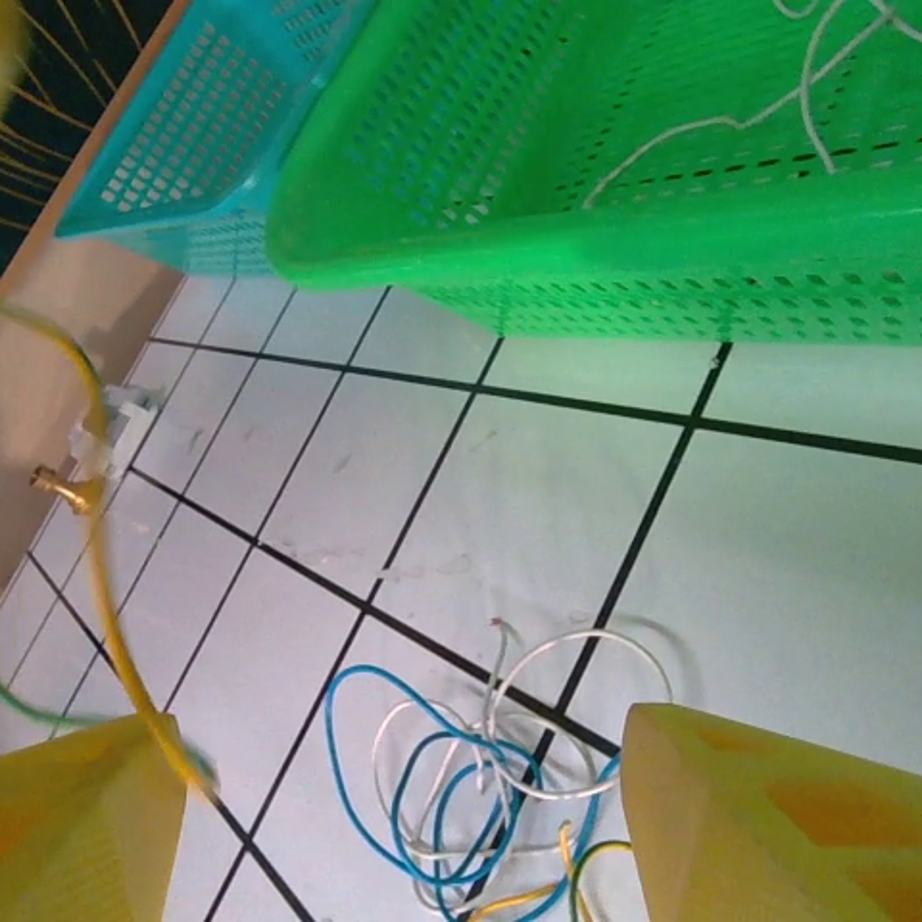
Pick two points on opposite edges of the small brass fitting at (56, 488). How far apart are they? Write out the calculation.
Real span ≈ 4.5 cm
Opposite edges: (32, 481), (96, 500)
Span in pixels = √((96 - 32)² + (500 - 481)²) = 67 px
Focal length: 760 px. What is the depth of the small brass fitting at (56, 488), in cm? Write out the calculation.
Distance = focal length · real span / span in pixels = 760 · 4.5 / 67 = 51.0 cm
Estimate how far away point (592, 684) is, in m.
0.220
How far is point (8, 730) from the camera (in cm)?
48.7
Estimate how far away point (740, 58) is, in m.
0.283
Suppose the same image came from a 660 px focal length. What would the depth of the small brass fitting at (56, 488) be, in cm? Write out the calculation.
Distance = focal length · real span / span in pixels = 660 · 4.5 / 67 = 44.3 cm
